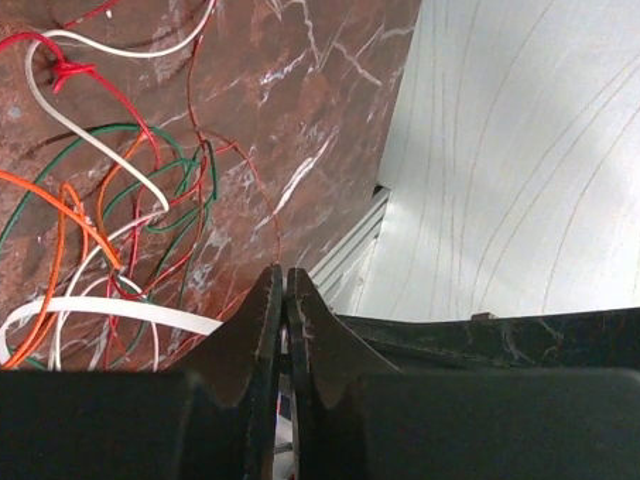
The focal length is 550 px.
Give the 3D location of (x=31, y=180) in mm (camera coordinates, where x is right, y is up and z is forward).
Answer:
(-111, 23, 205)

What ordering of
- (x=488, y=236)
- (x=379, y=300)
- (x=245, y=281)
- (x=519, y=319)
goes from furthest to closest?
(x=379, y=300) > (x=488, y=236) > (x=245, y=281) > (x=519, y=319)

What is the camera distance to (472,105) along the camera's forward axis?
623 millimetres

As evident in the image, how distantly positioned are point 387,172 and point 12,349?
547 millimetres

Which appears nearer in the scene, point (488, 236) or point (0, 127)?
point (0, 127)

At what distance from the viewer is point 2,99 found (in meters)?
0.178

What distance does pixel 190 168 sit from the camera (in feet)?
0.954

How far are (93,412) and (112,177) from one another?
0.230m

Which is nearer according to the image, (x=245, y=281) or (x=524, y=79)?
(x=245, y=281)

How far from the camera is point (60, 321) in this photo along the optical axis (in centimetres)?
23.4

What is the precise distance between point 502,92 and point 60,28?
20.21 inches

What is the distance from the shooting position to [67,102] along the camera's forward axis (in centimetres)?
20.4

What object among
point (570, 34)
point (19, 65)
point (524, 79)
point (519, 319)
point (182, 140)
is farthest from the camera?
point (524, 79)

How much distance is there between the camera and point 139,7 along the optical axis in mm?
216

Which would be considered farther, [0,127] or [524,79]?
[524,79]

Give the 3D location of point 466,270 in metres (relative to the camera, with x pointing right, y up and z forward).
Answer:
(0.188, -0.038, 0.728)

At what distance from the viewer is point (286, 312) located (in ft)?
0.360

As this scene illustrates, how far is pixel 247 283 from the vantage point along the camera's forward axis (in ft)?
1.430

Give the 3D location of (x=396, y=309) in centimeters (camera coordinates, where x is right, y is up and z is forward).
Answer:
(10.9, -10.0, 81.7)

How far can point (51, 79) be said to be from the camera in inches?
7.59

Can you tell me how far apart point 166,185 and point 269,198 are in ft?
0.417

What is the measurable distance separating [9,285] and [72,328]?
54mm

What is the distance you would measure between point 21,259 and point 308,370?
18.4cm
